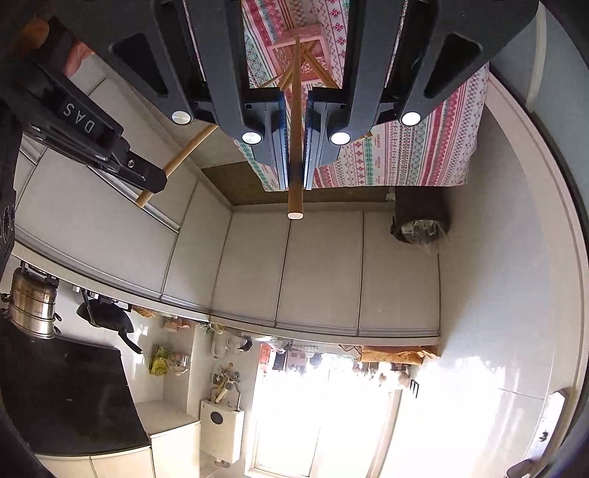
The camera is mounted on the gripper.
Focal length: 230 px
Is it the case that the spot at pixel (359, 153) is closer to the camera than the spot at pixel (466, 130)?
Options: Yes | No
No
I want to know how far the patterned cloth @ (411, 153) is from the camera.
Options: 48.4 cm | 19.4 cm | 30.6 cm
48.4 cm
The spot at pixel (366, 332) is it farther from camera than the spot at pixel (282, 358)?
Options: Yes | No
No
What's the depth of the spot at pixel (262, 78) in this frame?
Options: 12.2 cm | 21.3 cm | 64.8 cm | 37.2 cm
37.2 cm
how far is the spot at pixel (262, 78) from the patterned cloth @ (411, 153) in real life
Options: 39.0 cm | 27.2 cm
39.0 cm
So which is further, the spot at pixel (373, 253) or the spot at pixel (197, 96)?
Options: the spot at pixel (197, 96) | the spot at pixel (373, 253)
the spot at pixel (373, 253)
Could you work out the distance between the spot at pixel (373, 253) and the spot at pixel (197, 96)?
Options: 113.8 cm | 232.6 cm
113.8 cm
